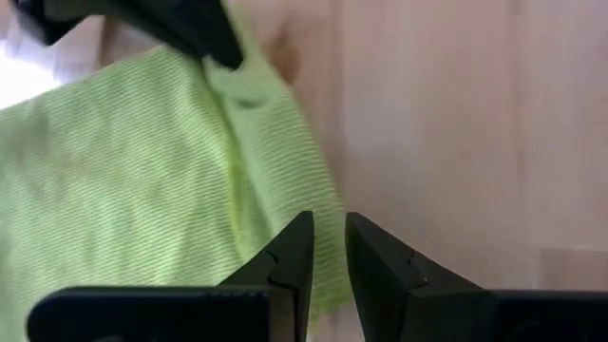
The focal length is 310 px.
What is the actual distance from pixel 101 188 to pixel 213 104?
2.94 inches

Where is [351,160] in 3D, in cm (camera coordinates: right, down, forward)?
(2.1, -0.6, 14.5)

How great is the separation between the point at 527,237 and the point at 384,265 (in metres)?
0.10

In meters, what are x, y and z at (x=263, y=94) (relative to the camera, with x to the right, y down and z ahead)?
(-0.020, -0.036, 0.141)

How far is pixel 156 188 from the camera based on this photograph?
15.4cm

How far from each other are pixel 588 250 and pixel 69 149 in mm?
254

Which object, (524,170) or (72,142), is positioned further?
(72,142)

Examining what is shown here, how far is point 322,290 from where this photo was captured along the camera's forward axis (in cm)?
11.6

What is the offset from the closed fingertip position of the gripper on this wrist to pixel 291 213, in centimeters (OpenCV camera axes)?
(-1.6, -0.3, 1.4)

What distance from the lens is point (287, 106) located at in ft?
0.45

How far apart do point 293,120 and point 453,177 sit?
7.6 cm

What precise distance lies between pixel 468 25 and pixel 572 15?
4.4 centimetres

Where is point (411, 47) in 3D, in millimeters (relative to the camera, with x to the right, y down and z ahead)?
(51, -61, 149)

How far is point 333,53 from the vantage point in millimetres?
155

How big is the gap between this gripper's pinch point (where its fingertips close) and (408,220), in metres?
0.04

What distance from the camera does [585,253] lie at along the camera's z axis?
125mm

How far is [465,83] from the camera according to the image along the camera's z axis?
14.2 cm

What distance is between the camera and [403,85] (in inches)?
5.77

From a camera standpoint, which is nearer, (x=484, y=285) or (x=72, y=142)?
(x=484, y=285)

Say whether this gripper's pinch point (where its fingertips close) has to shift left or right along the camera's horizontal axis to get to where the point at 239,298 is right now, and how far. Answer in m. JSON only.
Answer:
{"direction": "left", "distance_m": 0.018}

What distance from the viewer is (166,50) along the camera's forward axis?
0.524 feet

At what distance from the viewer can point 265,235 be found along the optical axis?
0.14m

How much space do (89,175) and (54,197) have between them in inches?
0.95

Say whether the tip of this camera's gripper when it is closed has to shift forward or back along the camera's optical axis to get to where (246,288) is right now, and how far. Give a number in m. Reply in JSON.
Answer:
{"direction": "back", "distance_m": 0.074}
